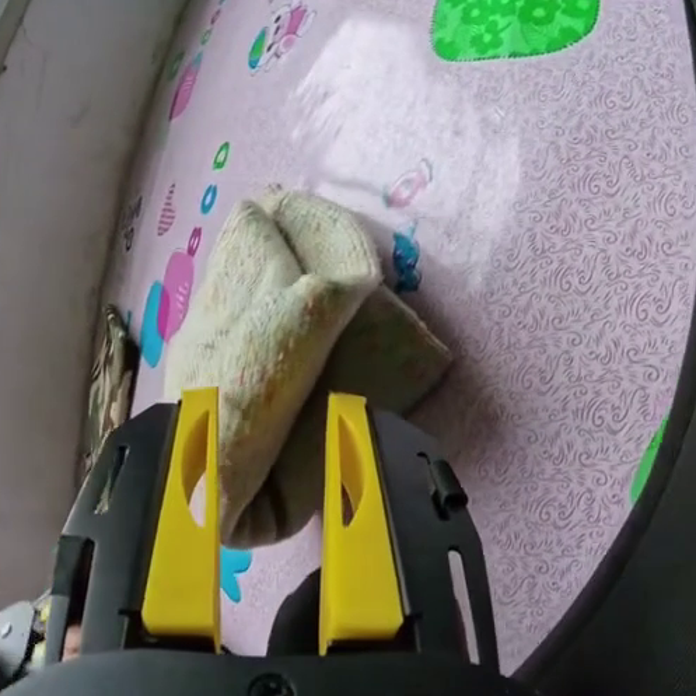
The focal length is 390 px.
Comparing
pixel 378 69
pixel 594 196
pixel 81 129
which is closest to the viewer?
pixel 594 196

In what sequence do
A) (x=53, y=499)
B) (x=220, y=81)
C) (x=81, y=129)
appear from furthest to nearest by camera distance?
(x=53, y=499) → (x=81, y=129) → (x=220, y=81)

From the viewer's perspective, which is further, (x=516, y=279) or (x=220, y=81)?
(x=220, y=81)

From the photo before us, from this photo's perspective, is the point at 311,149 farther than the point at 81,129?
No

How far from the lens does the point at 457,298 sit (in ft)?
0.895

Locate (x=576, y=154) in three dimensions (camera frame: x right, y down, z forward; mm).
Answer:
(149, -123, 217)

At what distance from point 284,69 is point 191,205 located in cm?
30.1

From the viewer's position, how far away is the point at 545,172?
231 millimetres

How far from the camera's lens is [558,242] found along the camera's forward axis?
0.740 feet

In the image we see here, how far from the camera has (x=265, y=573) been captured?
389 mm

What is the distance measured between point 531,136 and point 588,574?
10.77 inches

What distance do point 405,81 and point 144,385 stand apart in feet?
2.337

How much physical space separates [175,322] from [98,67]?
0.970 meters

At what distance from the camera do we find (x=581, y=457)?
20.3cm

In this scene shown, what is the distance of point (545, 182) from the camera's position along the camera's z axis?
0.758 ft

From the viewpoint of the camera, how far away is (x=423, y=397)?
27.7cm

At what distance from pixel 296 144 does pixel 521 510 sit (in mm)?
435

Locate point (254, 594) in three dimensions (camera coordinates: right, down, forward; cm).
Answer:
(-10.3, 29.2, 39.8)

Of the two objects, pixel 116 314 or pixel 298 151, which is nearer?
pixel 298 151

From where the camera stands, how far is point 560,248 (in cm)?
22.4

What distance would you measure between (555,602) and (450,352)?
0.176 metres

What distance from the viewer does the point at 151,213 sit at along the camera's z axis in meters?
0.837

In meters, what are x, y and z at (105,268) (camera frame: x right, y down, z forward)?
(-0.800, -0.288, 1.143)
